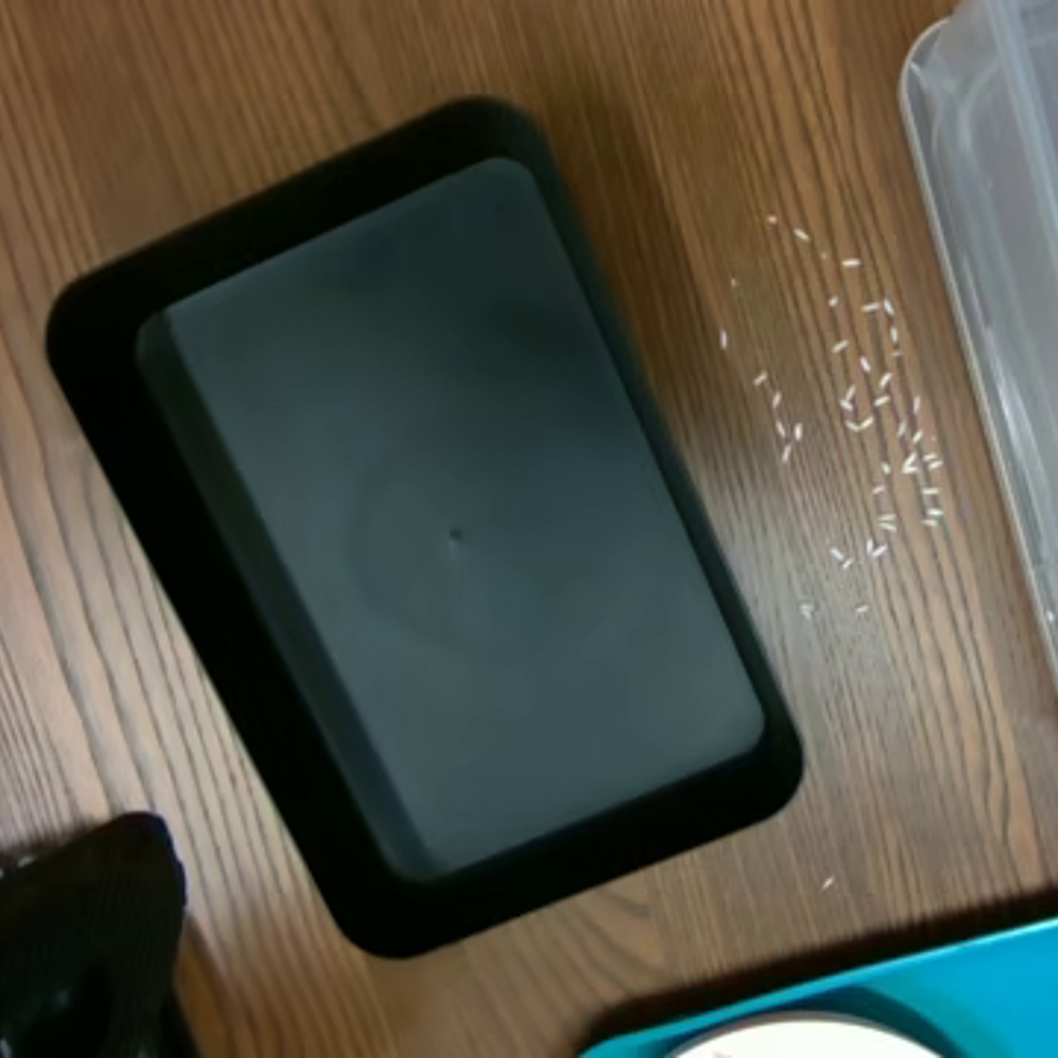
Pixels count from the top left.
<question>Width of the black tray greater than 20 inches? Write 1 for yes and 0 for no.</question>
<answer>0</answer>
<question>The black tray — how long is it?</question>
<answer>Roughly 11.3 inches at its longest.</answer>
